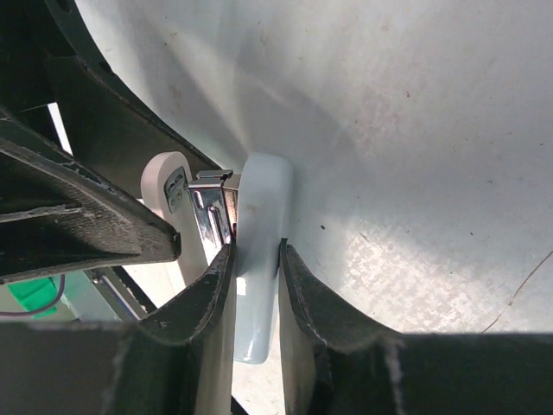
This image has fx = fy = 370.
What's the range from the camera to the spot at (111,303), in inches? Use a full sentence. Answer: Relative to the camera, the spot at (111,303) sits at a depth of 20.0 in.
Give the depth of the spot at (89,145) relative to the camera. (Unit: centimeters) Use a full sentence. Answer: The spot at (89,145) is at a depth of 17.5 cm.
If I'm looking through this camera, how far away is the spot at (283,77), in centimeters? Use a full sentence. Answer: In camera coordinates, the spot at (283,77) has a depth of 13.6 cm.
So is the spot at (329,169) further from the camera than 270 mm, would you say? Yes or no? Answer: No.
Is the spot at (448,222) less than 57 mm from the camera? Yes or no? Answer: No.
